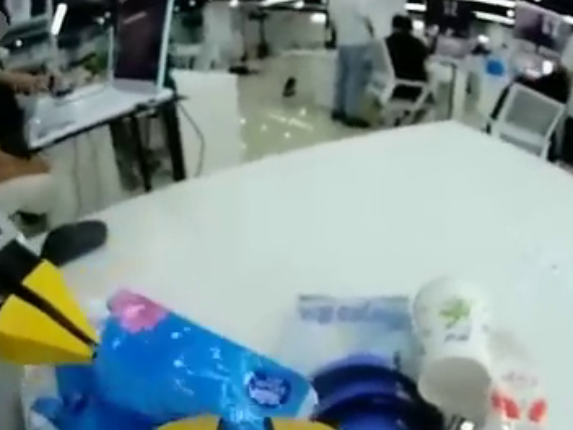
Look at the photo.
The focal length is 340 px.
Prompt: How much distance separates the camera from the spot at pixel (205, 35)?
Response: It's roughly 476cm from the lens.

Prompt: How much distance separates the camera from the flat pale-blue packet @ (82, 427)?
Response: It's roughly 11cm from the lens.

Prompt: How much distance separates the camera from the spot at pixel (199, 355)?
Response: It's roughly 13cm from the lens.

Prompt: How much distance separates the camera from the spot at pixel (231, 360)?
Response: It's roughly 13cm from the lens.

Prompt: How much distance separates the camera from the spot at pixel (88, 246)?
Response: It's roughly 39cm from the lens.

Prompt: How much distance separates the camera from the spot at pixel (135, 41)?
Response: It's roughly 61cm from the lens.

